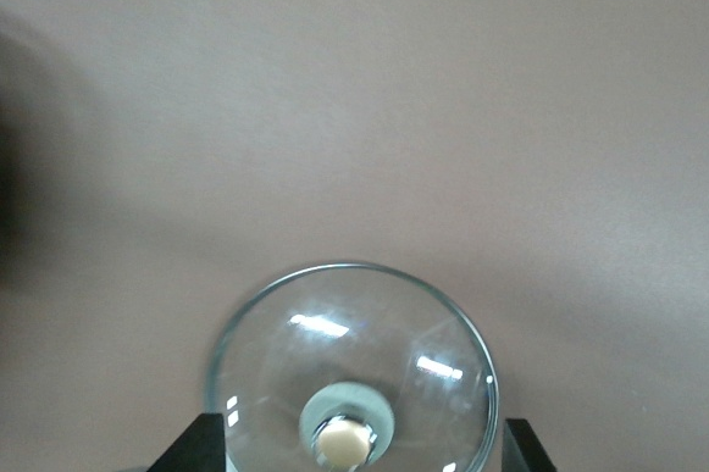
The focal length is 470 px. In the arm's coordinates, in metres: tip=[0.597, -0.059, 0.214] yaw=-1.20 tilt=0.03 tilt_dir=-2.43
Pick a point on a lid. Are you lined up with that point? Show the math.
Lid: at (391, 333)
Where the gripper would land: (379, 311)
Gap right in the picture ≈ 0.010 m
Gap up in the picture ≈ -0.019 m
Picture right, in the arm's axes = (cos(yaw), sin(yaw)) = (cos(-1.20), sin(-1.20)) = (0.362, -0.932)
Picture up, in the arm's axes = (-sin(yaw), cos(yaw)) = (0.932, 0.362)
Move = gap right * picture right + gap up * picture up = 0.010 * (0.362, -0.932) + (-0.019) * (0.932, 0.362) = (-0.014, -0.016) m
Target = tip + move = (0.597, -0.059) + (-0.014, -0.016) = (0.583, -0.075) m
Length of the move = sqrt((-0.014)^2 + (-0.016)^2) = 0.021 m
Lined up (within 0.02 m)? 0.021 >= 0.02, so no
